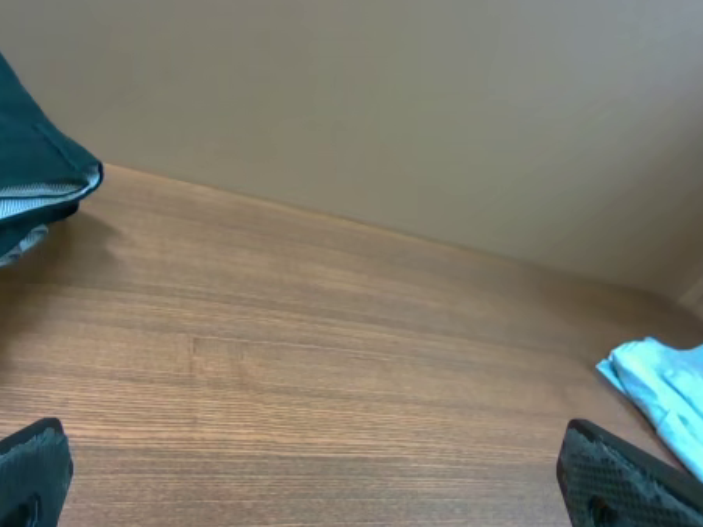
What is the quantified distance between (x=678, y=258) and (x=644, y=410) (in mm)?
489

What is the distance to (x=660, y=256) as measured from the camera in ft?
2.97

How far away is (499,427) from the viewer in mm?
430

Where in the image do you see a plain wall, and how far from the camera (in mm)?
(445, 111), 630 mm

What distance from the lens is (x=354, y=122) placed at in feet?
1.99

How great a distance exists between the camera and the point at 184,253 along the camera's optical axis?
45.7cm

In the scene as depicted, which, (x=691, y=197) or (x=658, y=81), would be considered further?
(x=691, y=197)

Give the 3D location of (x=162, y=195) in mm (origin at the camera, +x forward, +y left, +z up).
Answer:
(533, 204, 73)

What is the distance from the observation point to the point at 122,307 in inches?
14.24

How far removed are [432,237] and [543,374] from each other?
0.27m

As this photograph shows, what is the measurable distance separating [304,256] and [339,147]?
0.519 feet

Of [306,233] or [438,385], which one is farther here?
[306,233]

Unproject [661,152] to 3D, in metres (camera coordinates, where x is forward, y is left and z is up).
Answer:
(0.762, -0.450, 0.162)

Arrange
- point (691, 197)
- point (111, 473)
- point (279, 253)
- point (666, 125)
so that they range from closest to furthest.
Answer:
point (111, 473), point (279, 253), point (666, 125), point (691, 197)

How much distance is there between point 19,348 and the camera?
296 mm

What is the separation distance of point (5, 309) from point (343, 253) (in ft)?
1.16

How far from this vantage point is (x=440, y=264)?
2.236ft

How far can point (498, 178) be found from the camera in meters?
0.71
